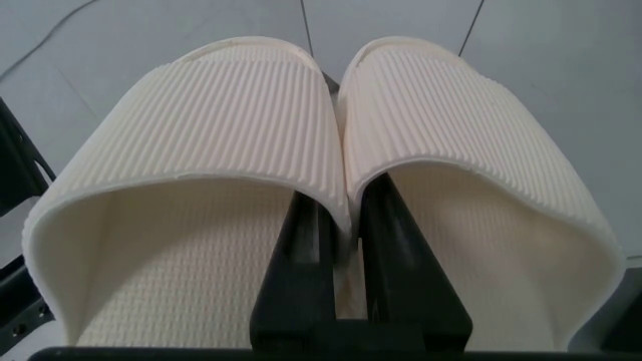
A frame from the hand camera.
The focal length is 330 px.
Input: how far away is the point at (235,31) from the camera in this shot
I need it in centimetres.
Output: 82.8 centimetres
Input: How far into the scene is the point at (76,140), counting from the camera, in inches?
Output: 33.0 inches
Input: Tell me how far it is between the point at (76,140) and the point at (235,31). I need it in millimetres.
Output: 495 millimetres
